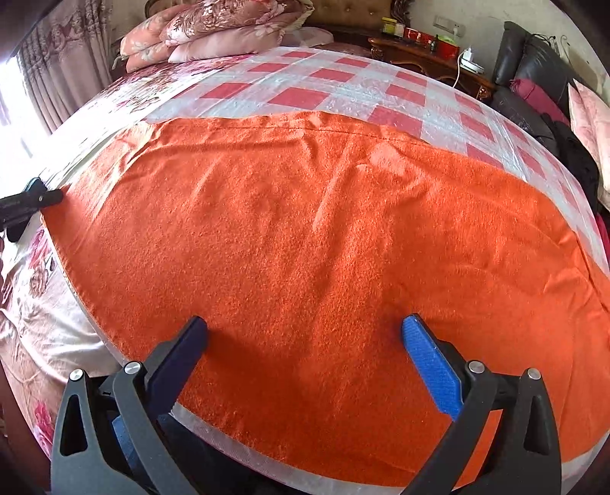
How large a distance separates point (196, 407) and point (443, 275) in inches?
6.01

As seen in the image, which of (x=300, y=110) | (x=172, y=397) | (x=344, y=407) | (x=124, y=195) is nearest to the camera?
(x=172, y=397)

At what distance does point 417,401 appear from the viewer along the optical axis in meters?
0.09

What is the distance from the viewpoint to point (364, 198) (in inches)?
5.64

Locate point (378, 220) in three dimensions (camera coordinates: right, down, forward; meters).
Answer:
(0.043, -0.019, 0.136)

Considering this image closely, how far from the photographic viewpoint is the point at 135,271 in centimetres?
12.3

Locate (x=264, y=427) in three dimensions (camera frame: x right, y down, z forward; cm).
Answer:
(-2.0, 8.4, 8.7)

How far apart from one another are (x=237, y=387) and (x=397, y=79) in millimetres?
440

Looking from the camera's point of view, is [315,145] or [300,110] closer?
[315,145]

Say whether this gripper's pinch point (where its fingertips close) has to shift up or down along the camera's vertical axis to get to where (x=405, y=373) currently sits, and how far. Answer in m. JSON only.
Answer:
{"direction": "down", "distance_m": 0.023}

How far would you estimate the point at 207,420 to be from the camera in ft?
0.29

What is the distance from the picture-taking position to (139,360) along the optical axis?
9.8 centimetres

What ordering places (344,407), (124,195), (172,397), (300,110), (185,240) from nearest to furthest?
(172,397) < (344,407) < (185,240) < (124,195) < (300,110)

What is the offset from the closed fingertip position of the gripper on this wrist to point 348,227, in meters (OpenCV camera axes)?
(0.023, -0.051, 0.006)

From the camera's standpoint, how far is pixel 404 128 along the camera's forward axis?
20.3 cm

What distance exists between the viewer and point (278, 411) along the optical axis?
0.09 metres

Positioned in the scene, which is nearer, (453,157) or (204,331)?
(204,331)

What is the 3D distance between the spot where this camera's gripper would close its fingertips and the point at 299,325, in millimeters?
20

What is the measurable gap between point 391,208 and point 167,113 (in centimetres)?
30.2

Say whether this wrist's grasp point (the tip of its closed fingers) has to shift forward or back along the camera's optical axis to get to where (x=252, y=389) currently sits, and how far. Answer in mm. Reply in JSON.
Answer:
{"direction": "back", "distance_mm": 33}

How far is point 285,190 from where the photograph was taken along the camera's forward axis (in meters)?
0.15

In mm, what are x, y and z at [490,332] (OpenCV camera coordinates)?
(109, 48, 101)

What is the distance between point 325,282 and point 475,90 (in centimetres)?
109.4

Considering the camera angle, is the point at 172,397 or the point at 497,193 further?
the point at 497,193

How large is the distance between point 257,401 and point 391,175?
15.9 cm

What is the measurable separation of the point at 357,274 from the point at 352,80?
29.5cm

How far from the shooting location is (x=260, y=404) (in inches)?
3.63
